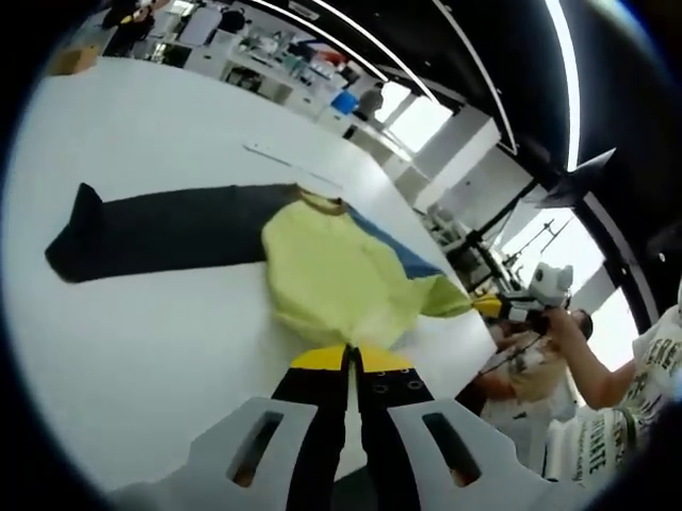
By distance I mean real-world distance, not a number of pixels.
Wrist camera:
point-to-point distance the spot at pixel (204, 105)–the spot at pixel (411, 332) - 74 centimeters.
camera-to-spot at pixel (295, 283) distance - 27 centimeters.
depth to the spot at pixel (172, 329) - 14 centimeters.
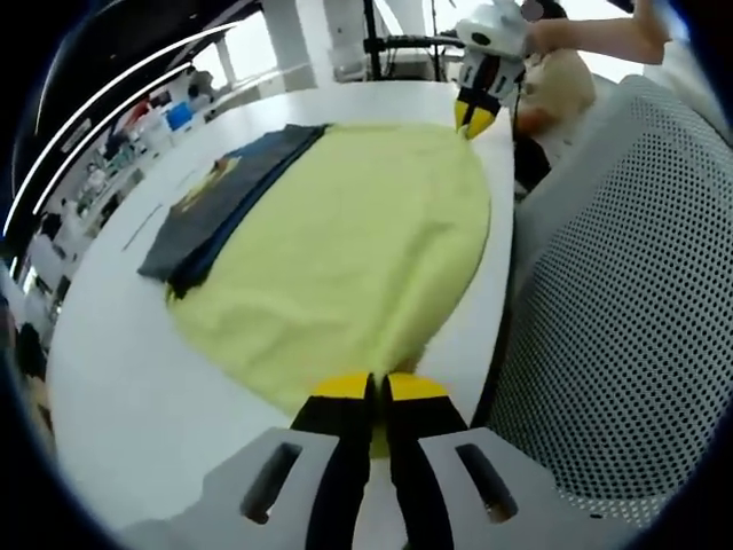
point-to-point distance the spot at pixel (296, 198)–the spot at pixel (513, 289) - 21 centimeters.
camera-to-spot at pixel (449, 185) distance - 21 centimeters.
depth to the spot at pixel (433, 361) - 12 centimeters.
